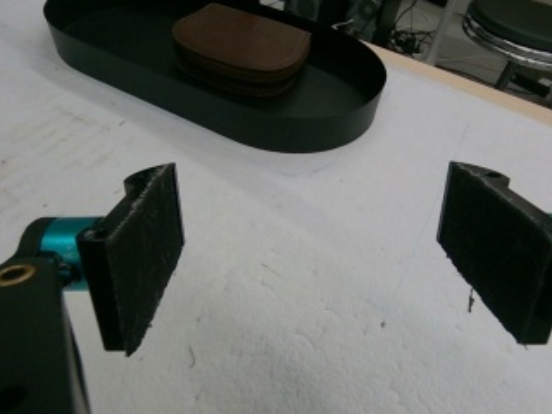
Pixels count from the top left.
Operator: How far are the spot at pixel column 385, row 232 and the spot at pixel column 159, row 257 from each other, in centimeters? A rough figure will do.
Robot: ~15 cm.
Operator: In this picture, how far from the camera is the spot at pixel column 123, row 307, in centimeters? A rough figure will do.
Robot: ~8 cm.
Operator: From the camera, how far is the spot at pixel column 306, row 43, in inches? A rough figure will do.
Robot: ~12 in.
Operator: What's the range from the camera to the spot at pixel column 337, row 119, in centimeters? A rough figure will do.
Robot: ~25 cm.
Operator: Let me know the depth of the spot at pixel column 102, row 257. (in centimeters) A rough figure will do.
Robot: ~7 cm.
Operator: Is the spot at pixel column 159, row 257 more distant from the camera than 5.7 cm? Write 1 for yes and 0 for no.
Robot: 1
